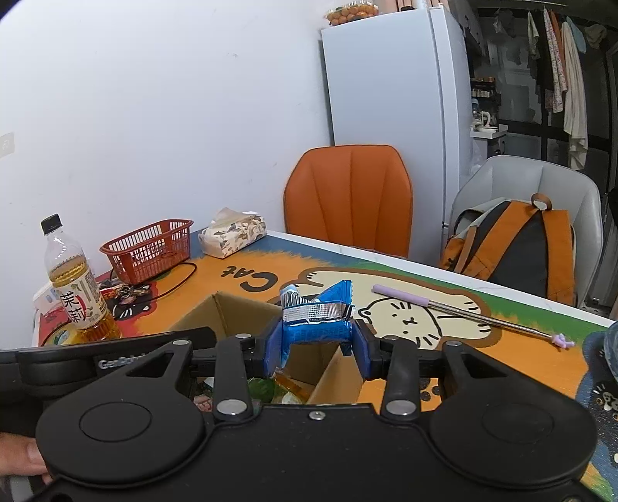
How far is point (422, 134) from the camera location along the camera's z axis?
3.030 ft

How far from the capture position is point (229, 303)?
0.28 metres

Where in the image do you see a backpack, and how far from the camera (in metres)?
(518, 251), 0.547 metres

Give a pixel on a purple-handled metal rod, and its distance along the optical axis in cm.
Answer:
[464,313], 35.0 cm

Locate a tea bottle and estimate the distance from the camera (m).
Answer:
(79, 297), 0.278 m

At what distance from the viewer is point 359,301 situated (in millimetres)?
420

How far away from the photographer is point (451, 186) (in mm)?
940

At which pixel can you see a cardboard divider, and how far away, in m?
(332, 371), 0.186 m

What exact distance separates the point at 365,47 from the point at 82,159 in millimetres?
1017

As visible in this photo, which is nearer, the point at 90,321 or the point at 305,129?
the point at 90,321

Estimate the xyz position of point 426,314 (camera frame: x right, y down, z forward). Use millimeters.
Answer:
(151, 82, 373)

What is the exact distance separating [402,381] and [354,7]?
1.24 metres

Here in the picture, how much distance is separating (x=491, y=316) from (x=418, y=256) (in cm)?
80.4

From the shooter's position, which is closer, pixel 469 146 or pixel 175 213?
pixel 175 213

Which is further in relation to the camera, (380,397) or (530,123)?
(530,123)

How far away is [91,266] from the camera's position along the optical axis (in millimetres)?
591

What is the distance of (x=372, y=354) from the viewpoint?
0.311ft

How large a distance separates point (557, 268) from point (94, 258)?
112.1cm

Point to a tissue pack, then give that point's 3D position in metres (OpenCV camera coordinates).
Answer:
(232,234), at (-0.183, -0.045, 0.610)

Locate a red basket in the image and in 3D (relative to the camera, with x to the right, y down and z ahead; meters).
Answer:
(149, 249), at (-0.346, -0.011, 0.528)

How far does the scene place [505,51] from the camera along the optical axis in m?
2.01

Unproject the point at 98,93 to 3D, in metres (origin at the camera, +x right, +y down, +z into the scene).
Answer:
(-0.561, -0.415, 0.493)

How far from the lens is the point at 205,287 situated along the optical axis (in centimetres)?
50.2
